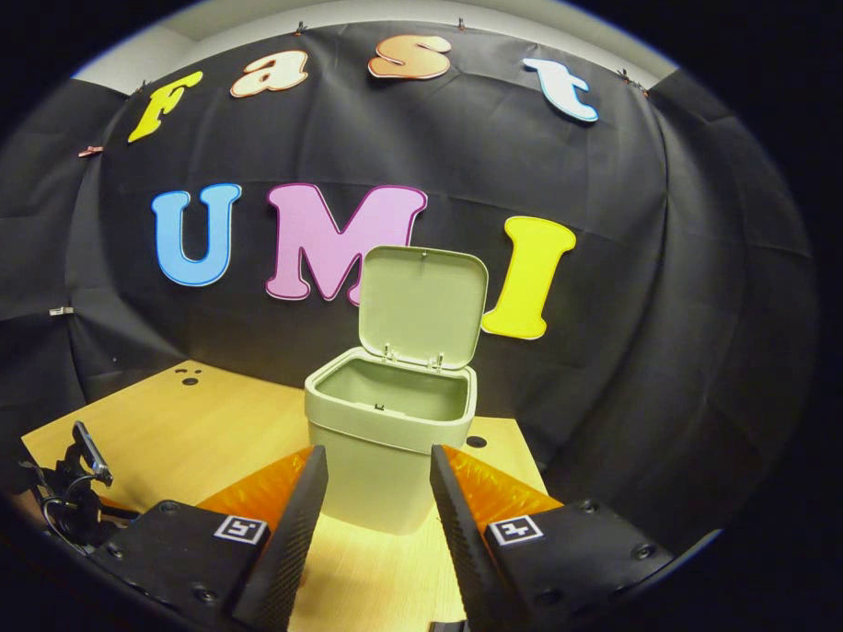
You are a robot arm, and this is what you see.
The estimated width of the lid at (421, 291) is 0.192 meters.
